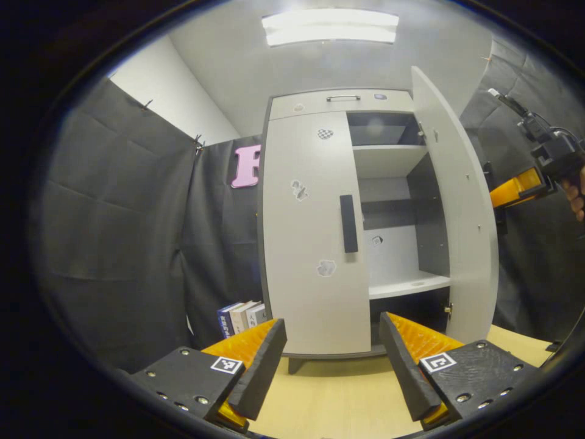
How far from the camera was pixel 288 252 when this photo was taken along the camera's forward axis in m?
0.498

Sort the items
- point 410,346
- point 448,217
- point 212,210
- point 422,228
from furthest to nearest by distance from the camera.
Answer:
point 212,210, point 422,228, point 448,217, point 410,346

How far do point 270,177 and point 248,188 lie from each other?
0.688 meters

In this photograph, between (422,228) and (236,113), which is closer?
(422,228)

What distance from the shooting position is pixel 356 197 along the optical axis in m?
0.477

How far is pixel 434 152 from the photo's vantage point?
419 mm

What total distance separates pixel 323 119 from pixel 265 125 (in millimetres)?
199

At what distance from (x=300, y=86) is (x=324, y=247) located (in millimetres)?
2424

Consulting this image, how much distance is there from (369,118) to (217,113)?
2.401 m

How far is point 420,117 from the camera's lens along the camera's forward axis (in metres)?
0.444

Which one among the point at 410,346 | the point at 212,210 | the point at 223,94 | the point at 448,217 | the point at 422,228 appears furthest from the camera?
the point at 223,94

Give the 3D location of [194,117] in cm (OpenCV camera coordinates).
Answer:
(-116.0, -124.7, 169.1)

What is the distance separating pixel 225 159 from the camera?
128.3 cm

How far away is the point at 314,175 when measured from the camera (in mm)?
517

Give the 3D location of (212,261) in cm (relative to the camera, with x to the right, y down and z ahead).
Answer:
(-49.9, 28.4, 110.0)

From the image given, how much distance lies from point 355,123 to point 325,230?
18.39 inches

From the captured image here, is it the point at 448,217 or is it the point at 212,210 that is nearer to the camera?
the point at 448,217

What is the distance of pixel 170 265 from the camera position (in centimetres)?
95.7

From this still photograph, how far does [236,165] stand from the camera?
4.142 feet

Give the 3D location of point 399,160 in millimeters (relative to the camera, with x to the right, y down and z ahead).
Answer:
(363, -242, 576)

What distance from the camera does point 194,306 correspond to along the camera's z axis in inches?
40.27

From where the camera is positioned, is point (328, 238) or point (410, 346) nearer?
point (410, 346)

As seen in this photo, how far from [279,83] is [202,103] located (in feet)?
3.201
